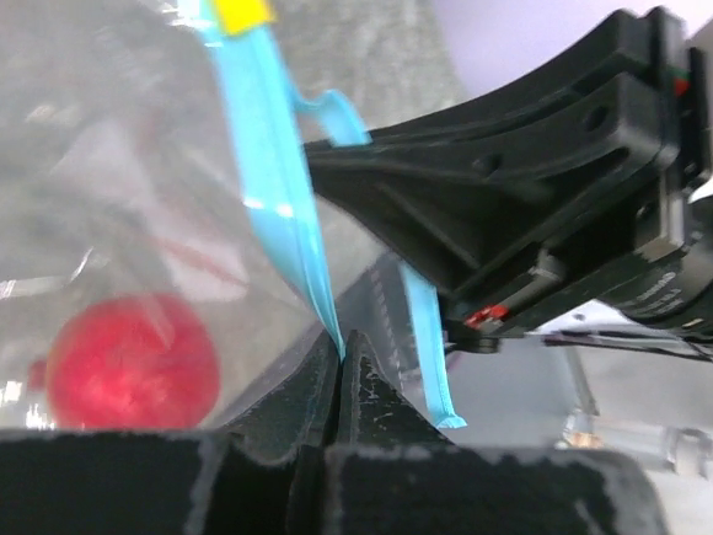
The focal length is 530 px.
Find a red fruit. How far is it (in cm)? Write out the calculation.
Pixel: (130, 364)
Edges: (47, 361), (216, 361)
Span in the image = 216 − 47 = 169 px
Actual span ≈ 11.3 cm
Distance = focal length × actual span ÷ span in the image = 530 × 11.3 ÷ 169 = 35.4 cm
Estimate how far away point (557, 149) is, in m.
0.140
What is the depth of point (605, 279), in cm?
15.4
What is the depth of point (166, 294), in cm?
37.7
